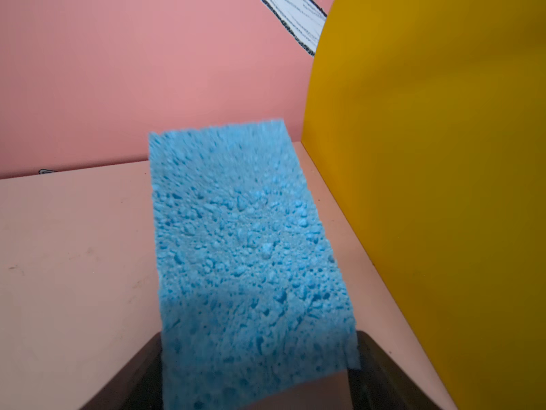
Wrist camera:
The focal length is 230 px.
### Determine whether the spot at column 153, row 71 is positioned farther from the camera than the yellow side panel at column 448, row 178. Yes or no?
Yes.

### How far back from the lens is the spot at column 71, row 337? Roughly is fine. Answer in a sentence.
Relative to the camera, the spot at column 71, row 337 sits at a depth of 10 cm.

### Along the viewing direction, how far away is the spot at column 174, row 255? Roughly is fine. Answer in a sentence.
In camera coordinates, the spot at column 174, row 255 has a depth of 9 cm.

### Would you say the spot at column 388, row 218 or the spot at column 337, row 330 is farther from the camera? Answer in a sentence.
Of the spot at column 388, row 218 and the spot at column 337, row 330, the more remote from the camera is the spot at column 388, row 218.

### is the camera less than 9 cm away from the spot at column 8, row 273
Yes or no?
No.

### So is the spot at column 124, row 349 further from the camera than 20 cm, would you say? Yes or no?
No.

